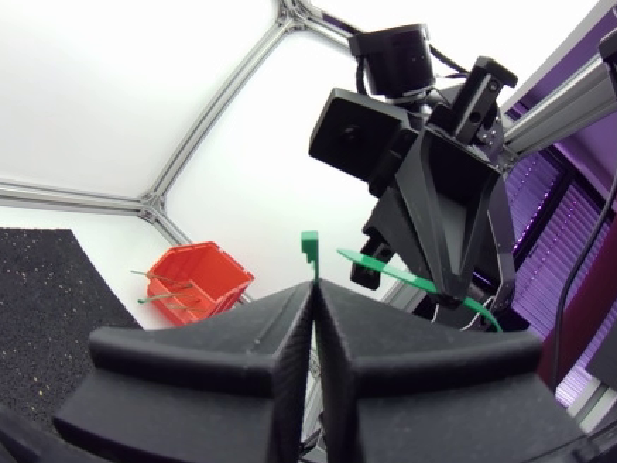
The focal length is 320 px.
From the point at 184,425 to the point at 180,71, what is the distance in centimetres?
83.1

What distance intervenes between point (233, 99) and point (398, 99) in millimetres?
777

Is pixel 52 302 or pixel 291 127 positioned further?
pixel 291 127

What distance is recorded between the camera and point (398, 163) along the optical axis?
175 mm

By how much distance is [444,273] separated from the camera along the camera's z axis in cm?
10.8

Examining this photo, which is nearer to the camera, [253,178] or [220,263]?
[220,263]

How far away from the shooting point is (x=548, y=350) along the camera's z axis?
1636mm

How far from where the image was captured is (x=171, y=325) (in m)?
0.579

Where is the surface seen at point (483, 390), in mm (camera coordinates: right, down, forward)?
(26, 25, 39)

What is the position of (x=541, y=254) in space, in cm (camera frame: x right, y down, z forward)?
(195.0, 24.6, 217.8)

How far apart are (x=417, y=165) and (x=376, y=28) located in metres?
0.719

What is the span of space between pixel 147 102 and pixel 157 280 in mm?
433

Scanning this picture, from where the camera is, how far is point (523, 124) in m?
0.531

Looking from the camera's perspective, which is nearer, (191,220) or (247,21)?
(247,21)

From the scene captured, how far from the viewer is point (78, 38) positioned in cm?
38.9

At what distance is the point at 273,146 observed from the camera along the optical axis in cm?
85.4

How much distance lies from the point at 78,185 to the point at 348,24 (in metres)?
0.831

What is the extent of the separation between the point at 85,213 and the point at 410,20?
2.897 feet

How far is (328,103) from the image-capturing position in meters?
0.181

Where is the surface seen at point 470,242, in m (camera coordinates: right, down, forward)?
(0.068, 0.006, 0.122)

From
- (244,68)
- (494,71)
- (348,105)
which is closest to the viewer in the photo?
(494,71)

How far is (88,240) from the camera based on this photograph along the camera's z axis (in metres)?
0.581

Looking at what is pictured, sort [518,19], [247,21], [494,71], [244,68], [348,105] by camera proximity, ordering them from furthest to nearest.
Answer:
1. [244,68]
2. [247,21]
3. [518,19]
4. [348,105]
5. [494,71]
